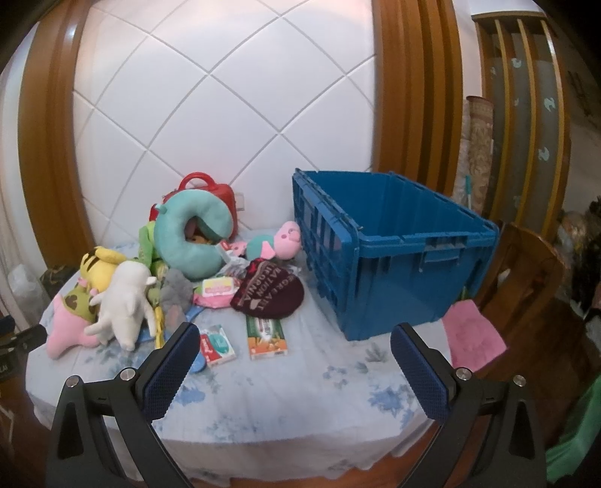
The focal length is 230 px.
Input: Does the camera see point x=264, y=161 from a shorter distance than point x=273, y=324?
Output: no
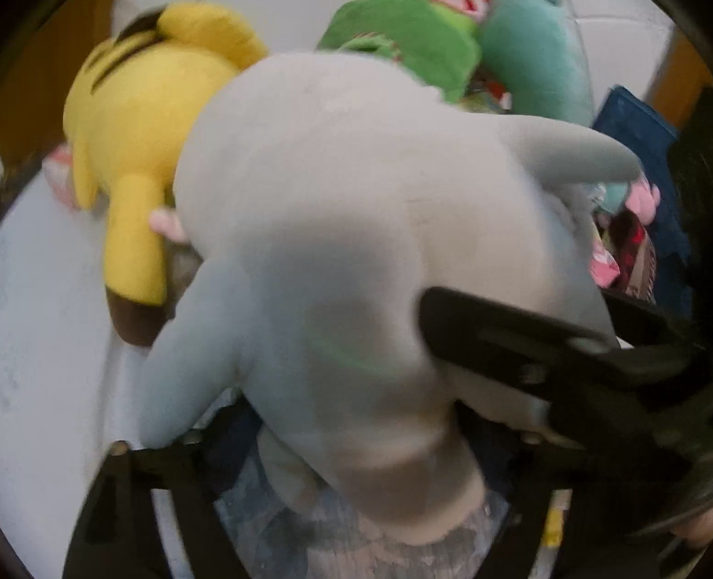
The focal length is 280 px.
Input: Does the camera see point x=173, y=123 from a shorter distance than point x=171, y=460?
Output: no
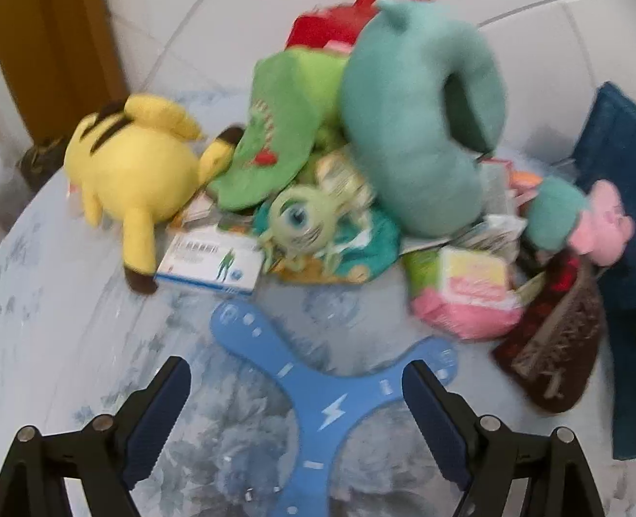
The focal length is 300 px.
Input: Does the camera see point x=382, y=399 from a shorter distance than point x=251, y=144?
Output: yes
